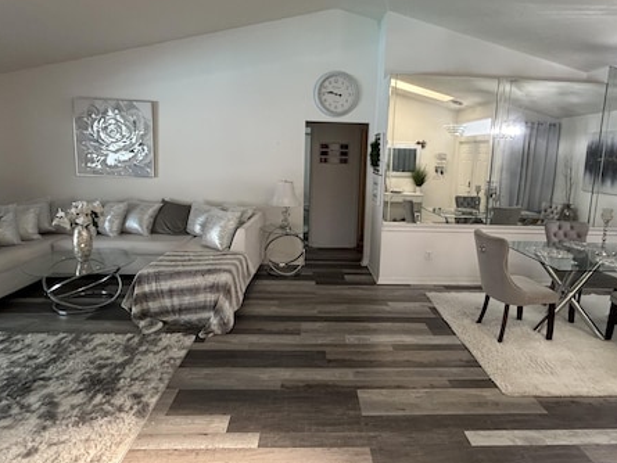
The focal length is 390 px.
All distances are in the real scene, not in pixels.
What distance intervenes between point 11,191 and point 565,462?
6476mm

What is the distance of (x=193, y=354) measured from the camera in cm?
309

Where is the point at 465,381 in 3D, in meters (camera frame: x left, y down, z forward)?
(-1.11, 1.05, 2.75)

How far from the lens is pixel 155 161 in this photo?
5275mm

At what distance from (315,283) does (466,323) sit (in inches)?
71.1

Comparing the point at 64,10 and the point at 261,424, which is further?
the point at 64,10

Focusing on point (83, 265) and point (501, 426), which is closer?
point (501, 426)

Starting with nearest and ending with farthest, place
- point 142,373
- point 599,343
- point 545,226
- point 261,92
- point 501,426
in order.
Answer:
point 501,426 → point 142,373 → point 599,343 → point 545,226 → point 261,92

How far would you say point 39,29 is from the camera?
13.0ft

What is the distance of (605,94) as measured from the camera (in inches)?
174

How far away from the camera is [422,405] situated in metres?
2.50

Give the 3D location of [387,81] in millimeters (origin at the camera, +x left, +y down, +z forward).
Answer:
(-944, -1794, 4452)

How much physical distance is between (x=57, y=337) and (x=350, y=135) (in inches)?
181

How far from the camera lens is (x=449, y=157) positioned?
455 cm

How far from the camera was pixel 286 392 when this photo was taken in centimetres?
262

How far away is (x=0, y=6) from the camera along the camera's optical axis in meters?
3.35

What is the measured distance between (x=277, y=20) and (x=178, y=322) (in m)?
3.92

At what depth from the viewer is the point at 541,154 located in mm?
4591

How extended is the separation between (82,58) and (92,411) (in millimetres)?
4515

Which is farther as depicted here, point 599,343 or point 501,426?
point 599,343

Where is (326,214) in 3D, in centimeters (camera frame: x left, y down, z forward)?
(-31, -30, 638)

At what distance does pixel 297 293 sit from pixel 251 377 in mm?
1695

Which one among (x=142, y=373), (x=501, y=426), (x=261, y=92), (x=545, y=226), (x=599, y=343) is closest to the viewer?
(x=501, y=426)
